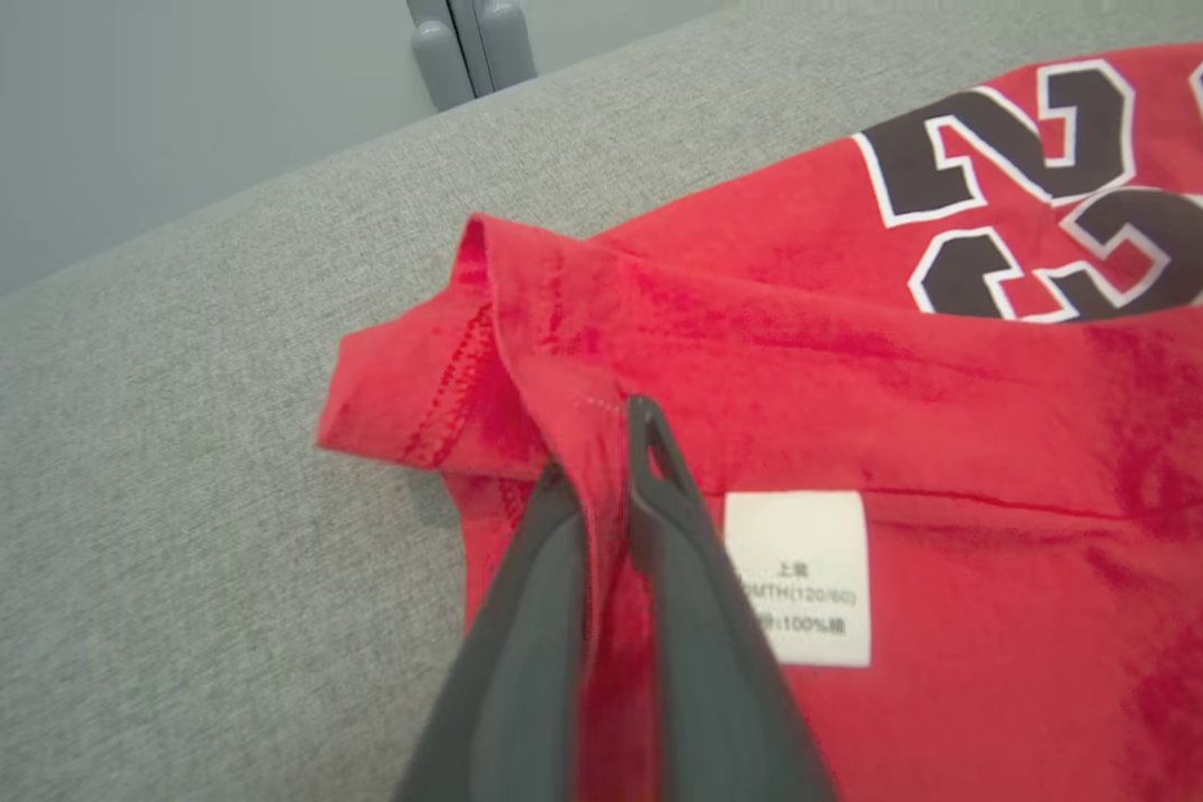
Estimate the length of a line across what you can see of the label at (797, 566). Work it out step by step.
Real size ≈ 3.0 cm
Opposite edges: (796, 491), (799, 664)
Size in the image = √((799 - 796)² + (664 - 491)²) = 173 px
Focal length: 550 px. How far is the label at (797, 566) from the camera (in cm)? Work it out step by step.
Depth = focal length × real size / size in the image = 550 × 3.0 / 173 = 9.5 cm
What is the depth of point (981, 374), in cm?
11.8
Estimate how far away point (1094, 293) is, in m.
0.131
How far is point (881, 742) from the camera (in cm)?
8.7
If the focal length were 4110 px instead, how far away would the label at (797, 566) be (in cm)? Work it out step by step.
Depth = focal length × real size / size in the image = 4110 × 3.0 / 173 = 71.3 cm
